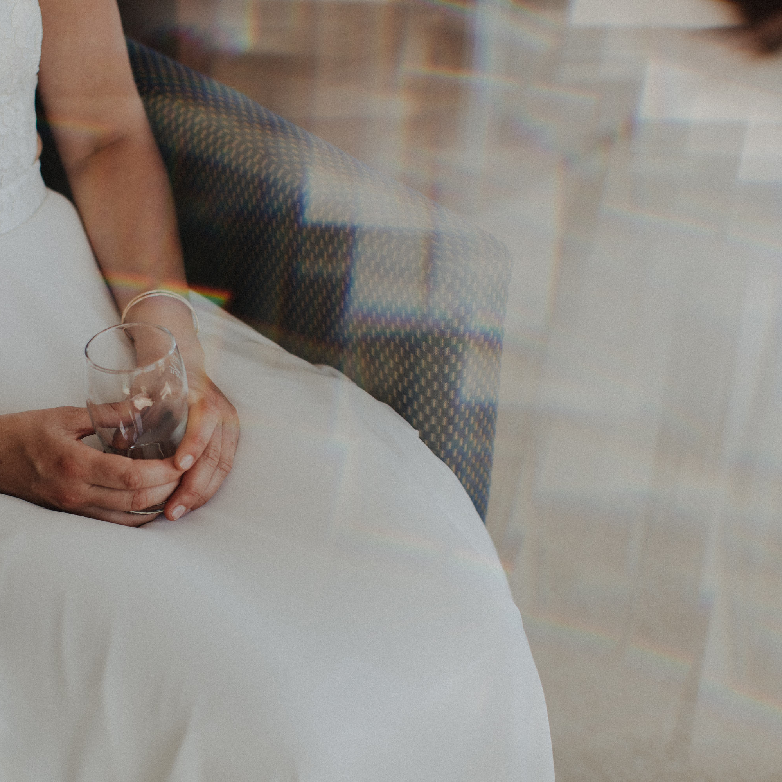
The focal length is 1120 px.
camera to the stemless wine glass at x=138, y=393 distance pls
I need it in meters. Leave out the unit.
0.699
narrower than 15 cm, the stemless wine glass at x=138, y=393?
Yes.
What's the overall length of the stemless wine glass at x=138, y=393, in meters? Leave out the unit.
0.121
